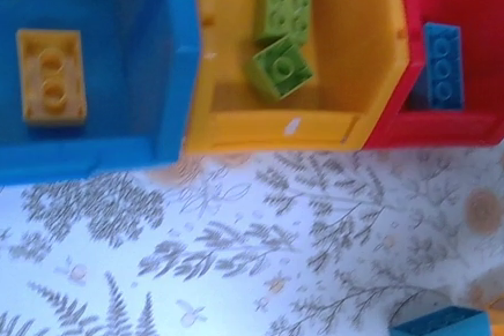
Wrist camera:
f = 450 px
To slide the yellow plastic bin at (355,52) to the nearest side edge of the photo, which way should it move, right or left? right
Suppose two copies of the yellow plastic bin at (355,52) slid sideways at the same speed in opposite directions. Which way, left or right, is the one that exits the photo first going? right
